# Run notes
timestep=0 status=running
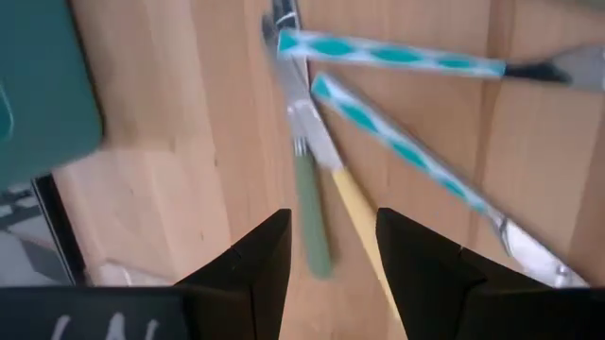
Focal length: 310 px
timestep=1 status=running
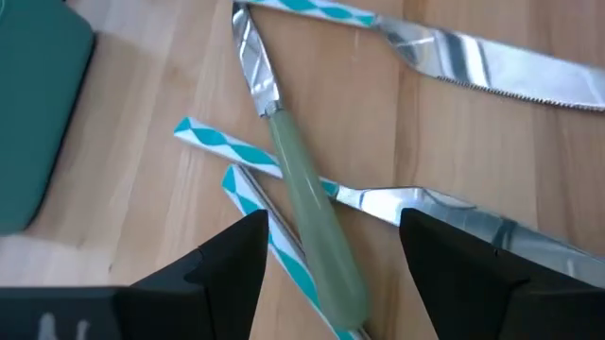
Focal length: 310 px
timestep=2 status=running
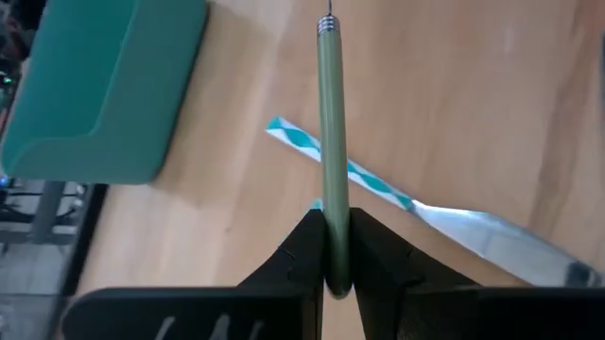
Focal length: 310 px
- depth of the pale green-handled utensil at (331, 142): 10 cm
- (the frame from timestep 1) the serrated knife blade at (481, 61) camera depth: 12 cm
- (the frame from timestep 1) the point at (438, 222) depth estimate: 9 cm
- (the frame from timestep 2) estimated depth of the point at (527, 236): 12 cm
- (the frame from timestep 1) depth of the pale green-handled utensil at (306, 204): 13 cm
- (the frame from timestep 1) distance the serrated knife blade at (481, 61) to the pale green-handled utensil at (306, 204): 9 cm
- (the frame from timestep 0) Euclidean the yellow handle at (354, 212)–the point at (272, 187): 7 cm
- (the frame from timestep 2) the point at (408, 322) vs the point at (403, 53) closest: The point at (408, 322)
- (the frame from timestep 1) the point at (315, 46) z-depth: 17 cm
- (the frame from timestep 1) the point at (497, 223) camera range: 10 cm
